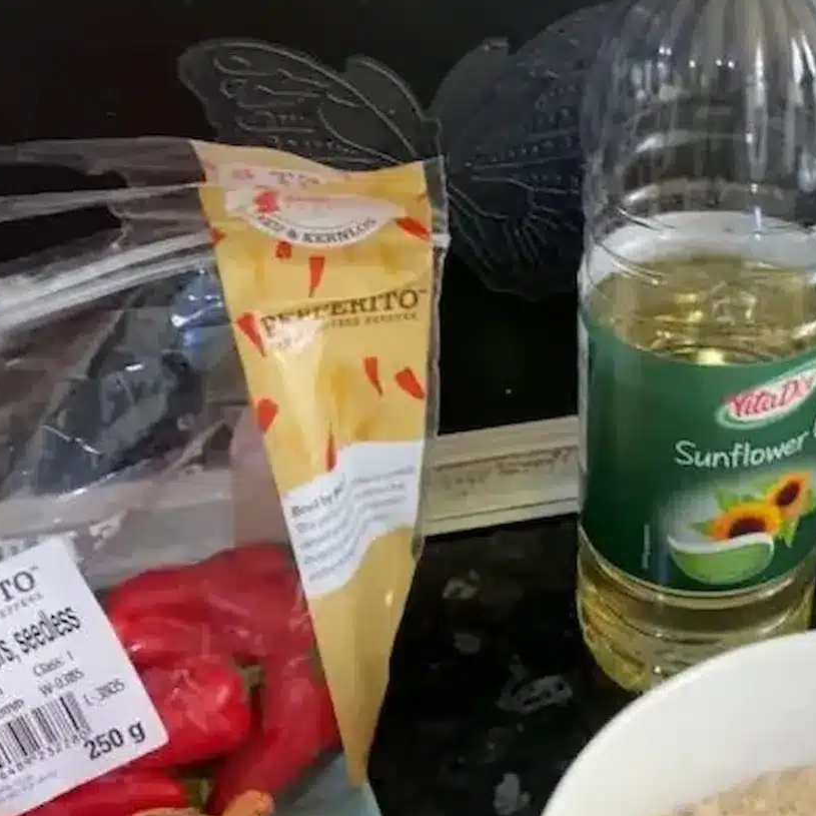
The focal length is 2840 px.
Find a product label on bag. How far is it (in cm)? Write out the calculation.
Pixel: (337, 387)
Opposite edges: (311, 164), (362, 775)
Size in the image = sqrt((362 - 311)^2 + (775 - 164)^2) = 613 px
Physical size: about 19.2 cm
Distance = focal length * physical size / size in the image = 2840 * 19.2 / 613 = 89.0 cm
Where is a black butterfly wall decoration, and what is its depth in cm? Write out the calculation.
Pixel: (462, 123)
Opposite edges: (178, 63), (578, 175)
Size in the image = sqrt((578 - 178)^2 + (175 - 63)^2) = 415 px
Physical size: about 13.9 cm
Distance = focal length * physical size / size in the image = 2840 * 13.9 / 415 = 95.1 cm
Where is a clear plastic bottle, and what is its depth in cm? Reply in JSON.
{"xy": [720, 278], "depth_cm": 99.0}
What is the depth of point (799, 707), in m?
0.904
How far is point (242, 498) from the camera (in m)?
0.920
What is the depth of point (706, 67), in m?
0.970
